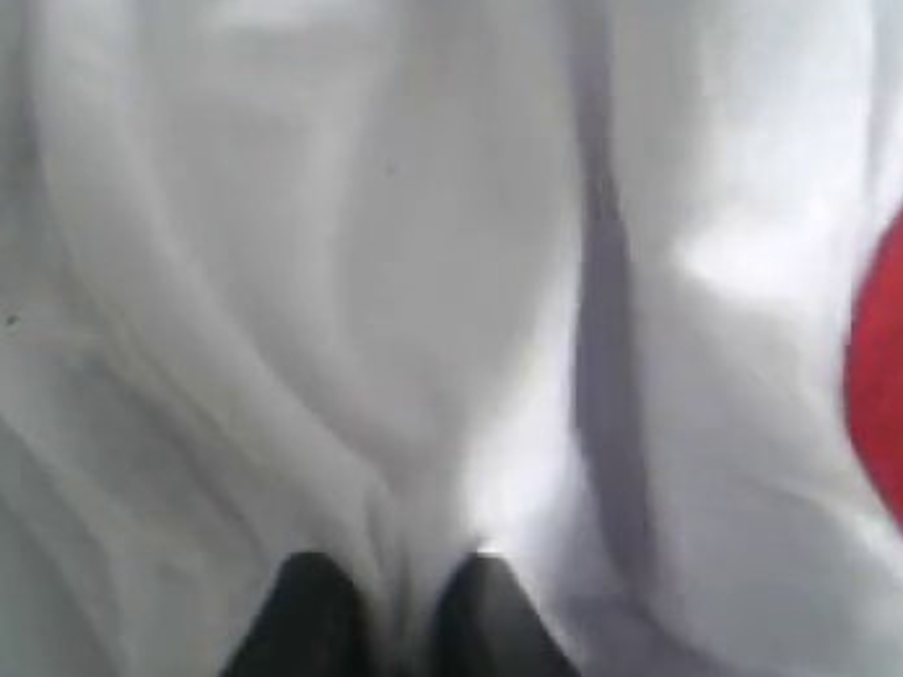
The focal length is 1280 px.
the wrinkled white cotton T-shirt at [341, 110] forward separation from the fingertips along the tool axis ... 3.8cm
Fingers up or down in cam image for the wrinkled white cotton T-shirt at [341, 110] ... up
sideways move to the wrinkled white cotton T-shirt at [341, 110] ... left 0.5cm
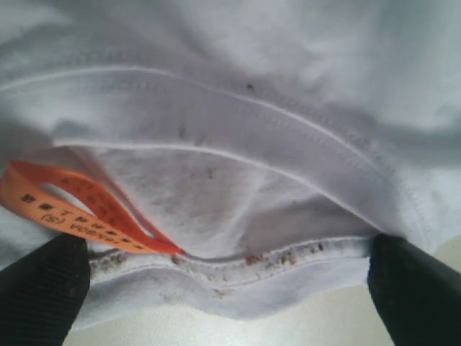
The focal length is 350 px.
Fingers up or down in cam image for the orange tag at [79, 205] ... up
sideways move to the orange tag at [79, 205] ... left 4.0cm
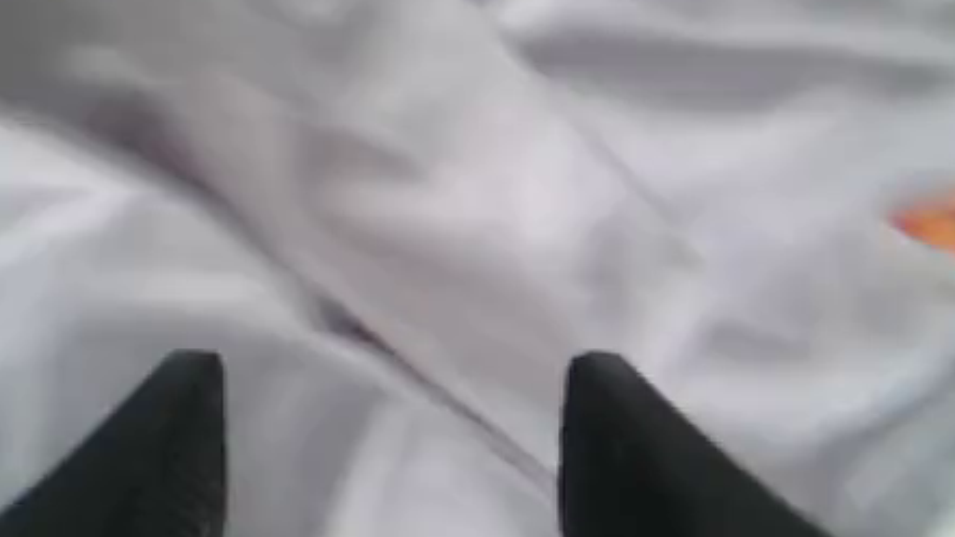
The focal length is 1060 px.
sideways move to the white cloth at [414, 154] ... right 0.6cm
